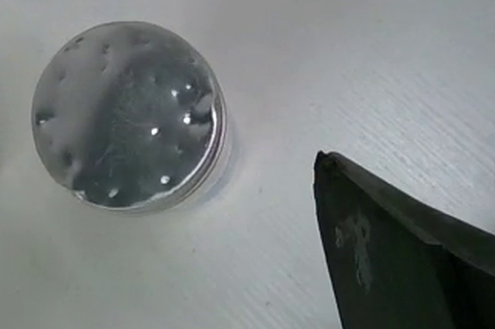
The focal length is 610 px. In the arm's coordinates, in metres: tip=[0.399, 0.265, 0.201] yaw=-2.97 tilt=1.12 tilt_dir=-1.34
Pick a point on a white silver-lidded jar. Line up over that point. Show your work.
White silver-lidded jar: at (127, 112)
Going straight down, the gripper lands at: (161, 176)
Error right in the image ≈ -0.009 m
Error up in the image ≈ 0.018 m
Image right, in the arm's axes = (cos(yaw), sin(yaw)) = (cos(-2.97), sin(-2.97)) = (-0.985, -0.171)
Image up, in the arm's axes = (-sin(yaw), cos(yaw)) = (0.171, -0.985)
Move = error right * image right + error up * image up = -0.009 * (-0.985, -0.171) + 0.018 * (0.171, -0.985) = (0.012, -0.016) m
New position = tip + move = (0.399, 0.265) + (0.012, -0.016) = (0.411, 0.249) m
Length of the move = sqrt(0.012^2 + (-0.016)^2) = 0.02000 m
Lined up before moving (within 0.02 m)? 0.02000 >= 0.02, so no
